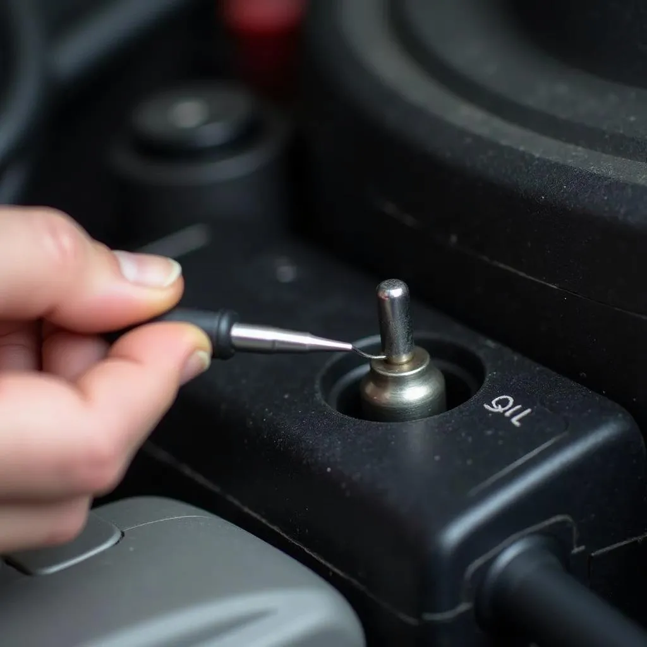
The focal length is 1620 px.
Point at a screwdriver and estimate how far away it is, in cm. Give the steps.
Location: (249, 335)
Opposite edges: (108, 335), (383, 356)
Size in pixels = sqrt((383 - 108)^2 + (356 - 335)^2) = 276 px
Real size ≈ 6.6 cm
Distance = focal length * real size / size in pixels = 1620 * 6.6 / 276 = 38.7 cm
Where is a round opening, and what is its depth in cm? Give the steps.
Location: (440, 354)
Opposite edges: (319, 383), (482, 366)
Size in pixels = sqrt((482 - 319)^2 + (383 - 366)^2) = 164 px
Real size ≈ 4.0 cm
Distance = focal length * real size / size in pixels = 1620 * 4.0 / 164 = 39.5 cm
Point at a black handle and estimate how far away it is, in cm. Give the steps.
Location: (203, 321)
Opposite edges: (106, 335), (230, 330)
Size in pixels = sqrt((230 - 106)^2 + (335 - 330)^2) = 124 px
Real size ≈ 2.9 cm
Distance = focal length * real size / size in pixels = 1620 * 2.9 / 124 = 37.9 cm
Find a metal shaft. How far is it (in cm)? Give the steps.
Location: (281, 340)
Opposite edges: (231, 333), (352, 347)
Size in pixels = sqrt((352 - 231)^2 + (347 - 333)^2) = 122 px
Real size ≈ 2.9 cm
Distance = focal length * real size / size in pixels = 1620 * 2.9 / 122 = 38.5 cm
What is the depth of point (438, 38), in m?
0.446
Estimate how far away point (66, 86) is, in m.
0.544
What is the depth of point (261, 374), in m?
0.398
